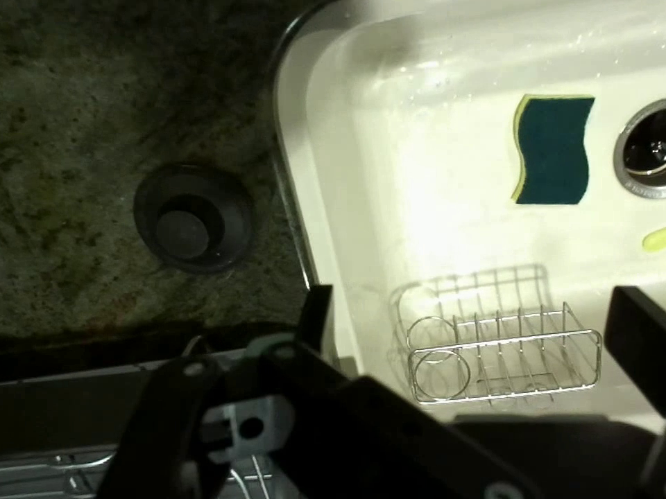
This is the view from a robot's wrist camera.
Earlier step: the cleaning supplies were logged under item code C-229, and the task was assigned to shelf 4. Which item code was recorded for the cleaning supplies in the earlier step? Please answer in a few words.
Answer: Item code C-229
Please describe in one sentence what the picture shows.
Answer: The picture shows a white sink containing a green and yellow sponge and a wire rack, beside a dark counter with a round black object on it, with parts of a gripper visible along the bottom.
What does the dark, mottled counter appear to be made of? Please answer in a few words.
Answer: Polished stone or similar
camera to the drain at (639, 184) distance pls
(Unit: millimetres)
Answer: 544
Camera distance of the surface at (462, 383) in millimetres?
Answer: 553
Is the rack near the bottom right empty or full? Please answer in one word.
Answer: Empty
